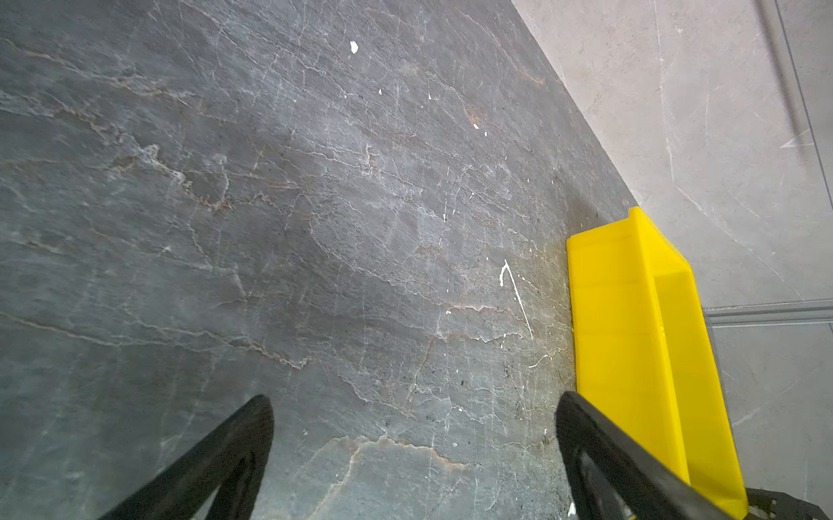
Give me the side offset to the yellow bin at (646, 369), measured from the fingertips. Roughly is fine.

19 cm right, more or less.

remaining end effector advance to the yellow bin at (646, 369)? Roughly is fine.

The yellow bin at (646, 369): 11 cm.

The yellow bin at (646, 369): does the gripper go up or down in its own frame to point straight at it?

The gripper should go down.

